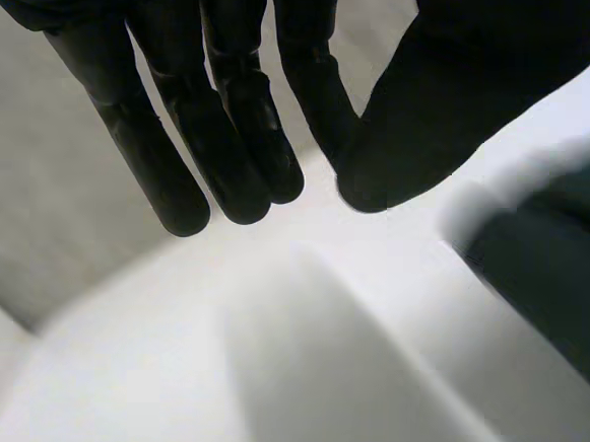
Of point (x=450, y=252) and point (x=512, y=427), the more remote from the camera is point (x=450, y=252).
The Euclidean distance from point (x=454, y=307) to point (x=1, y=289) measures 56 centimetres.
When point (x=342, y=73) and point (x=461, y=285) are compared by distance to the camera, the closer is point (x=461, y=285).
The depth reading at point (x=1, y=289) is 51 centimetres.
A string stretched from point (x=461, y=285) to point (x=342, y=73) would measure 41 centimetres.
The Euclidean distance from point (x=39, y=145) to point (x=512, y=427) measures 53 centimetres.
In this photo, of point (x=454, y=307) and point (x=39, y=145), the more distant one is point (x=39, y=145).
